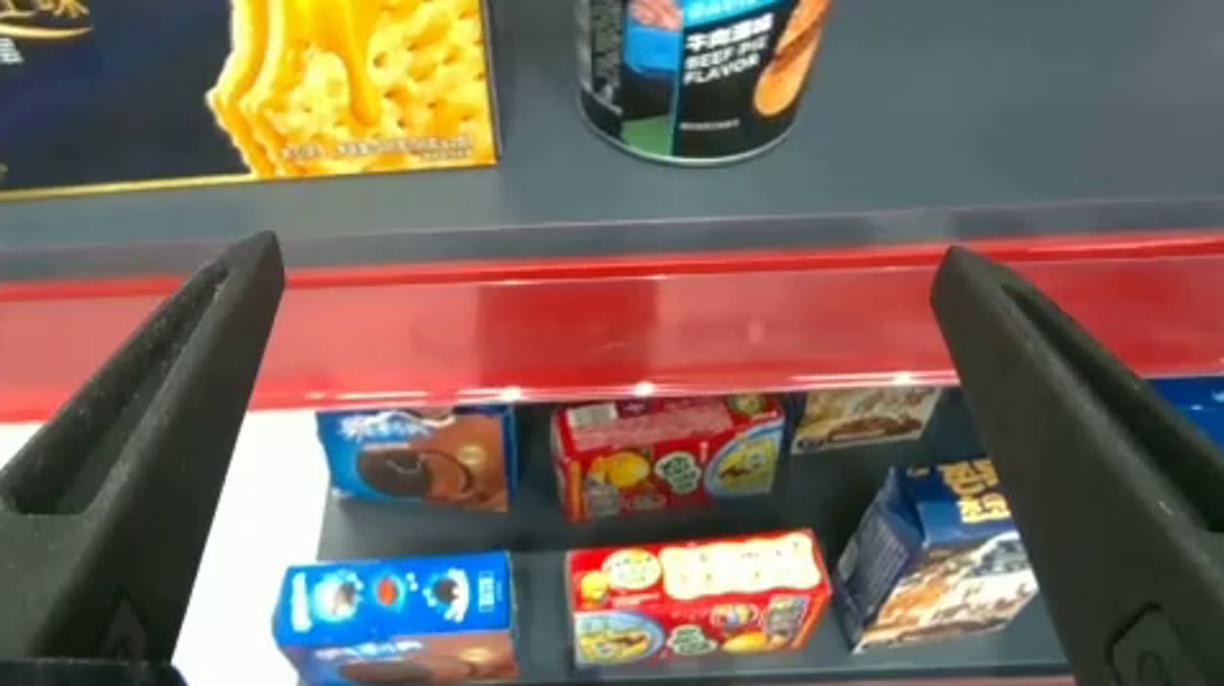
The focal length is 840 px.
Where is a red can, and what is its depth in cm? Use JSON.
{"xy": [679, 600], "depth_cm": 51.6}
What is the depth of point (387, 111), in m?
0.251
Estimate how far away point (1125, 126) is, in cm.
26.4
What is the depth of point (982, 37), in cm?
29.5
